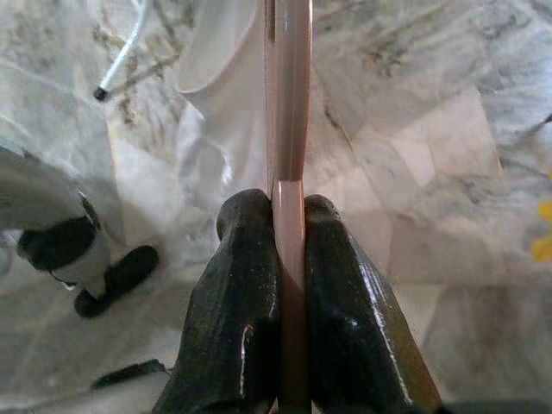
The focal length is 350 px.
**Question:** Report the depth value at the pink bar at [288, 129].
**Answer:** Around 6.9 centimetres.

**Question:** Guess how far point [463, 179] is from the lens.
**Answer:** 96.3 centimetres from the camera.

**Question:** Which object lies further away from the lens, point [52, 254] or point [197, 225]?
**Answer:** Point [197, 225] sits farther back.

**Question:** please estimate depth for point [59, 97]
**Answer:** I'd say 92.1 centimetres.

**Question:** From this vantage point, how far off is point [491, 269]?
**Answer:** Estimated at 88.9 centimetres.

**Question:** Give me the direct distance from the pink bar at [288, 129] to point [75, 110].
**Answer:** Looks like 102.1 centimetres.

**Question:** Which of point [75, 110] or point [337, 21] is the shorter distance from the camera?
**Answer:** Point [75, 110] is in front.

